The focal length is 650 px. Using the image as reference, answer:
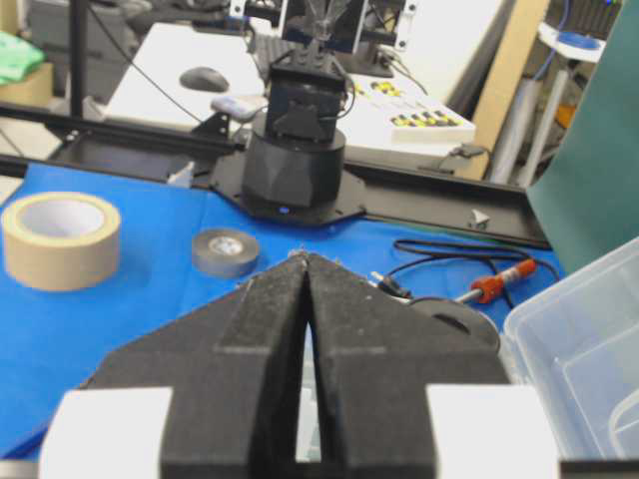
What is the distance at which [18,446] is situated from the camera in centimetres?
45.6

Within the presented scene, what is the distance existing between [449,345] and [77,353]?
1.702 feet

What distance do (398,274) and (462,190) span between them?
269 millimetres

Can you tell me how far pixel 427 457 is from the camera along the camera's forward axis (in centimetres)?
7.6

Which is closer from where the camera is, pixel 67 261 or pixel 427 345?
pixel 427 345

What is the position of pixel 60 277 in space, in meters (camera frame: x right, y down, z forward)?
(-0.244, 0.028, 0.622)

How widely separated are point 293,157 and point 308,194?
2.07 inches

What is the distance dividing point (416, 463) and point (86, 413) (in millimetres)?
40

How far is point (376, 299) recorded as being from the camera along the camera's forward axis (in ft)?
0.39

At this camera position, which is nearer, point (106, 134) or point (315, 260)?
point (315, 260)

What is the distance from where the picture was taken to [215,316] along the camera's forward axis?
0.11 meters

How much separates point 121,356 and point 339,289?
48 millimetres

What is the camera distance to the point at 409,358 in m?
0.09

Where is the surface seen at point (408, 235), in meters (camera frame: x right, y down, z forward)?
(0.115, -0.017, 0.799)

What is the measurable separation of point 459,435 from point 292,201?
0.72m

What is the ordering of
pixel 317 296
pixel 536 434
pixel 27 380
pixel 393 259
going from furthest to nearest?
pixel 393 259, pixel 27 380, pixel 317 296, pixel 536 434

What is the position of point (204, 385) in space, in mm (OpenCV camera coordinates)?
(-14, 17, 82)

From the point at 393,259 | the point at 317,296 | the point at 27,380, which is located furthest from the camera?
the point at 393,259

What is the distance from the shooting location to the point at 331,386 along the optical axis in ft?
0.27

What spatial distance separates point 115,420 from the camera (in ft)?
0.26

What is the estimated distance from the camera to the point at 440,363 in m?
0.09

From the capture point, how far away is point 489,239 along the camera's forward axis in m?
0.81

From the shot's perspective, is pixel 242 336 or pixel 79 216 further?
pixel 79 216
